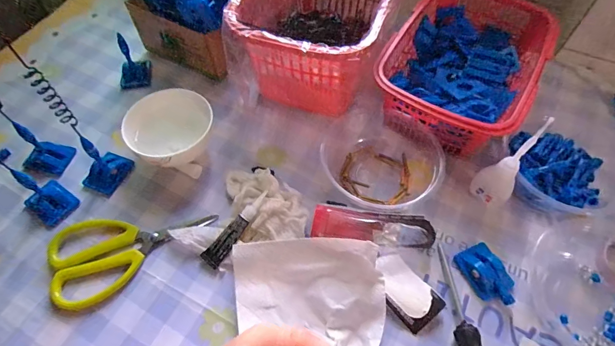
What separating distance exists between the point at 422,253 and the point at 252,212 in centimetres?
16.3

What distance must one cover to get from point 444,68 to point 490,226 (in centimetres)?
19.3

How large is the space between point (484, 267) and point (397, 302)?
0.084 meters

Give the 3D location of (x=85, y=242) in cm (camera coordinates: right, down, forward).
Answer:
(-20.4, 6.4, 32.9)

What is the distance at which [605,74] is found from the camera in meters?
0.461

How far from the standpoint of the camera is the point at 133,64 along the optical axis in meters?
0.443

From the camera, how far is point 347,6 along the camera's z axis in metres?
0.491

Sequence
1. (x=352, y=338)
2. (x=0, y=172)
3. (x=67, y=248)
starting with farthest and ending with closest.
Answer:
1. (x=0, y=172)
2. (x=67, y=248)
3. (x=352, y=338)

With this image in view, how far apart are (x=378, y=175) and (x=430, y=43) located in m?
0.190

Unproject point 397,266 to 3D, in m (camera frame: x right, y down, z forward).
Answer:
(0.082, 0.084, 0.326)

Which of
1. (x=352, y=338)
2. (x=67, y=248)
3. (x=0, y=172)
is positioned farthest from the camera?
(x=0, y=172)

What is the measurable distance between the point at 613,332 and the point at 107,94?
561 mm

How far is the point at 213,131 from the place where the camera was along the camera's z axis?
1.339 feet

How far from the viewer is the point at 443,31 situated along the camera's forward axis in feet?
1.448

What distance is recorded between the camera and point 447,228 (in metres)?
0.352

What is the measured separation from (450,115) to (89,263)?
360 mm

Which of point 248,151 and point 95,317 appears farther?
point 248,151

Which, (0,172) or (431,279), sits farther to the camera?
(0,172)

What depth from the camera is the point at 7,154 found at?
389 mm

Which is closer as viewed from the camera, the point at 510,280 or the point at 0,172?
the point at 510,280

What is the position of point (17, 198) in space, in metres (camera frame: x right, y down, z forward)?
(-0.285, 0.025, 0.351)

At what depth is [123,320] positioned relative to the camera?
30.4 cm

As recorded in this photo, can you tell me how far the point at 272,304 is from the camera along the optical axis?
30.4cm
